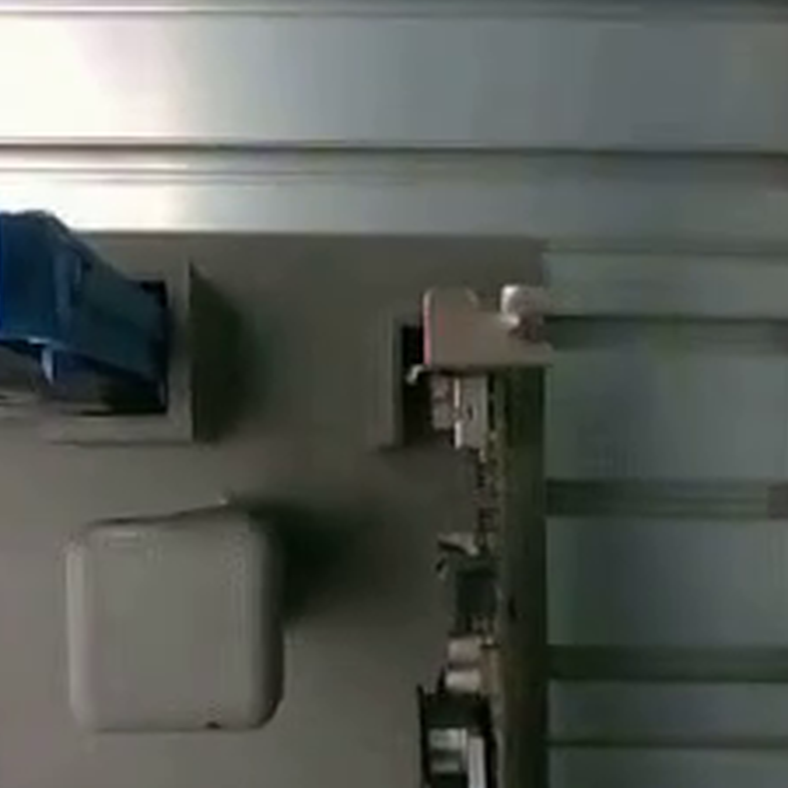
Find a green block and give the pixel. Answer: No green block visible
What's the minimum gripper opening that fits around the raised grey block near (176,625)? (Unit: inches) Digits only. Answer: 1.1
